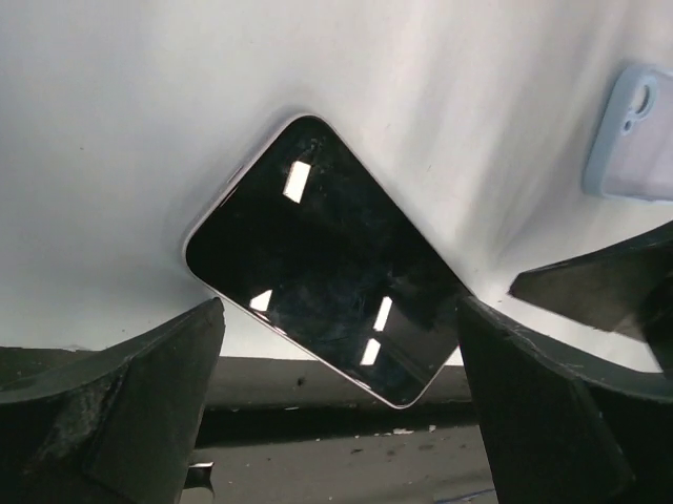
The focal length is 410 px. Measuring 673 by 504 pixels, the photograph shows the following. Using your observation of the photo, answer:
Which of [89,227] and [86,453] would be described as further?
[89,227]

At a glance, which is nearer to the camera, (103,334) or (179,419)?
(179,419)

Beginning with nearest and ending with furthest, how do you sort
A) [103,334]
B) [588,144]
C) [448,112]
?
[103,334]
[448,112]
[588,144]

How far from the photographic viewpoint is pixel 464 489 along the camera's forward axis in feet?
0.94

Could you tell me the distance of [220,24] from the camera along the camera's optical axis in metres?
0.12

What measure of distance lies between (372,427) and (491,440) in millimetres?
115

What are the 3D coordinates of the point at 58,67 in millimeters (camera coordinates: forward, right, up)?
(108, -73, 47)

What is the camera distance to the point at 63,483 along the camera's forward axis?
70 mm

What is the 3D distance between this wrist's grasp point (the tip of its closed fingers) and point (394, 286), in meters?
0.04

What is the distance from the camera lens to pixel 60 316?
0.418 feet

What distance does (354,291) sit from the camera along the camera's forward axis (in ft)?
0.56

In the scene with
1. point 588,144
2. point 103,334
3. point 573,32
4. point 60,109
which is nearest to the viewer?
point 60,109

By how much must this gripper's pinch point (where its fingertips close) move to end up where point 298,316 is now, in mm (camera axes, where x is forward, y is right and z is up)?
(13, -14, -9)

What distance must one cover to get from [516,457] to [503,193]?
0.463 ft

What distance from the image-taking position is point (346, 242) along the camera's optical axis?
163 mm

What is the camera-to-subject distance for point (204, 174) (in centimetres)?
13.5

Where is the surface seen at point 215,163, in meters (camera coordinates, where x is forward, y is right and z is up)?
(0.135, -0.040, 0.028)

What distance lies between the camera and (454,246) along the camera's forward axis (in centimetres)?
20.5

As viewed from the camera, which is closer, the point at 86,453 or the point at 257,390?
the point at 86,453

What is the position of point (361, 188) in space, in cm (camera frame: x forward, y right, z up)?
(15.8, 0.9, 2.3)

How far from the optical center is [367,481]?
22.8 centimetres

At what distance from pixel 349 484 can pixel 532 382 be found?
0.17 m

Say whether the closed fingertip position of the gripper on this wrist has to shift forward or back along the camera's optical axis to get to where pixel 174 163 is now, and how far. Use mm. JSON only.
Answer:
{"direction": "back", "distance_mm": 20}

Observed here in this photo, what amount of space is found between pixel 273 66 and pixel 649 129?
9.81 inches

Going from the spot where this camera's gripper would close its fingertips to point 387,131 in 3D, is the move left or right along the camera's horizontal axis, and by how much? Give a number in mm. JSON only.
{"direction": "right", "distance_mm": 21}

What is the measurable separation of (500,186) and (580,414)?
0.15 metres

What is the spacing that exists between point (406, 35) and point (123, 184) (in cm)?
11.2
